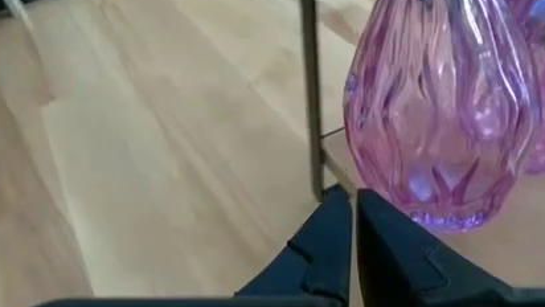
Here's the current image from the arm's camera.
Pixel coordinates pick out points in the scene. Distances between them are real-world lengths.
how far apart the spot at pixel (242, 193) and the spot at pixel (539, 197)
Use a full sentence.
Measured point to point, the spot at pixel (242, 193) and the spot at pixel (539, 197) are 14.6 centimetres apart.
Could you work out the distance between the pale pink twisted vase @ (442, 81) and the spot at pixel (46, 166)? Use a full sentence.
The distance of the pale pink twisted vase @ (442, 81) from the spot at pixel (46, 166) is about 24.5 centimetres.
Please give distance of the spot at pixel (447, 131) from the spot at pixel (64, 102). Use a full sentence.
The distance of the spot at pixel (447, 131) from the spot at pixel (64, 102) is about 28.1 centimetres.
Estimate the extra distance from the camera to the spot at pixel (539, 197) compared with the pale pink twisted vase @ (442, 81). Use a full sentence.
The spot at pixel (539, 197) sits deeper in the scene than the pale pink twisted vase @ (442, 81), by 5.9 centimetres.
